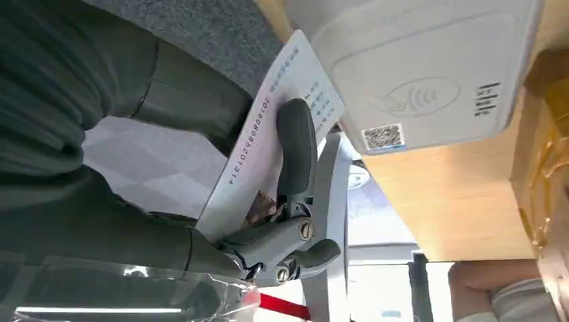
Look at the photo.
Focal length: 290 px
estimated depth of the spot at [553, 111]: 0.150 m.
